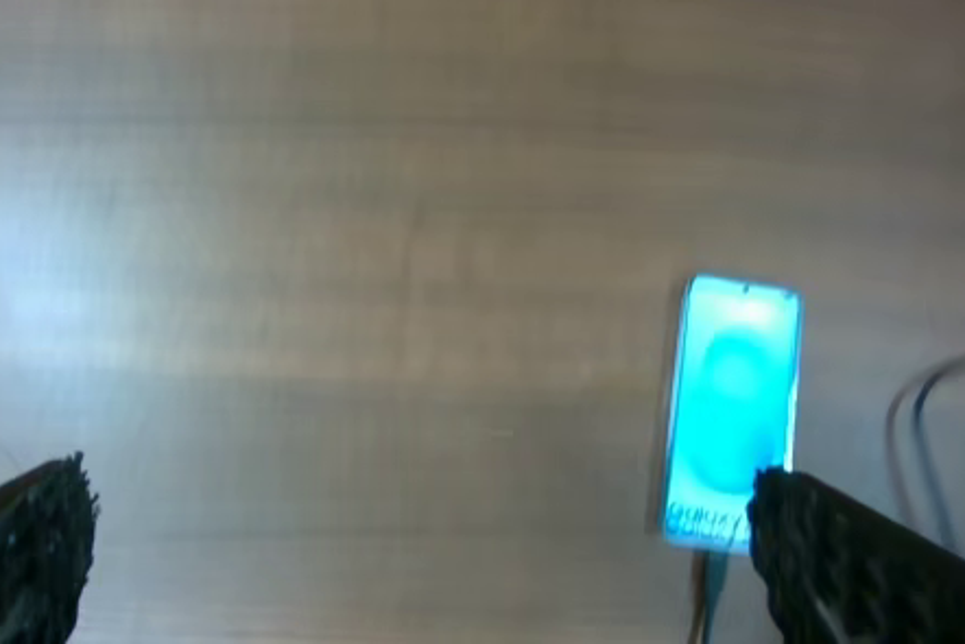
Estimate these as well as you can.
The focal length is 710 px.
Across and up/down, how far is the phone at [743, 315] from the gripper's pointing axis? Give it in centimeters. right by 18.0 cm / down by 14.3 cm
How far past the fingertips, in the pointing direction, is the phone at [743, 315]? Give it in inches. 11.2 in
